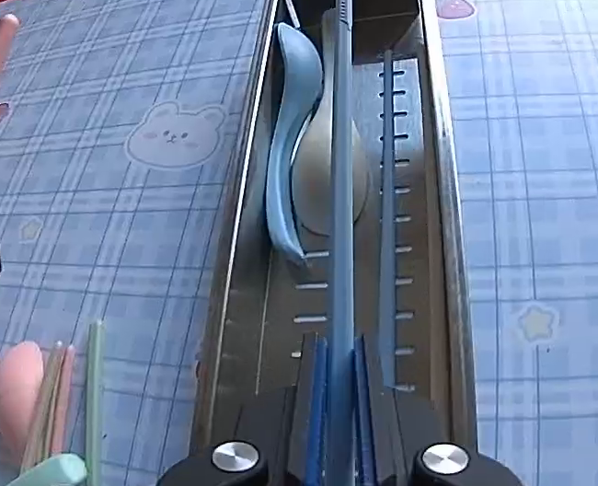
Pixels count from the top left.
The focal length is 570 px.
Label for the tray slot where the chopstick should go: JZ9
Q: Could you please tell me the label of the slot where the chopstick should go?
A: JZ9
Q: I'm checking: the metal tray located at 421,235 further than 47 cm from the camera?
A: No
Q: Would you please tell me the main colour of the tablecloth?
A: Light blue
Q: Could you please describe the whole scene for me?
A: A gripper holds a long, thin stick resembling a chopstick above a slotted metal tray containing spoons and another stick. The tray rests on a patterned tablecloth. More utensils are partly visible at the lower left.
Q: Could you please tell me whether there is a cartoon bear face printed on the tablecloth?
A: Yes, there is a cartoon bear face printed on the tablecloth.
